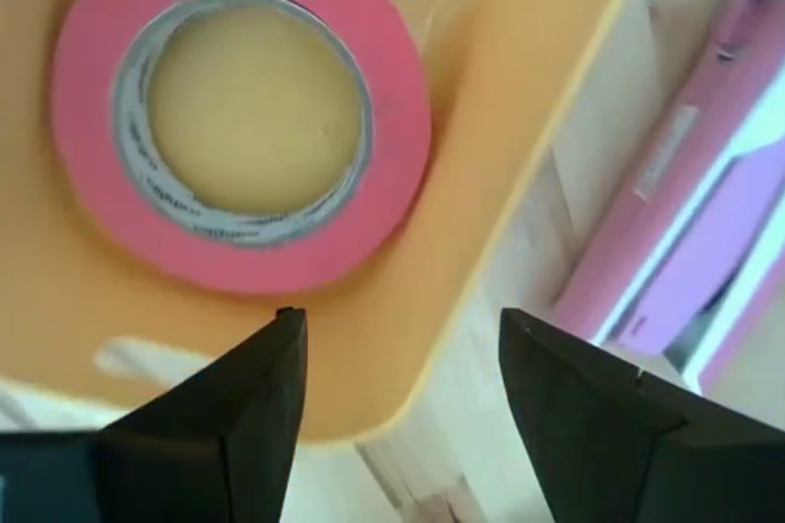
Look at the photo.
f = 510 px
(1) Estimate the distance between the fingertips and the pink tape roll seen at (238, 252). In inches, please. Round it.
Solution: 3 in.
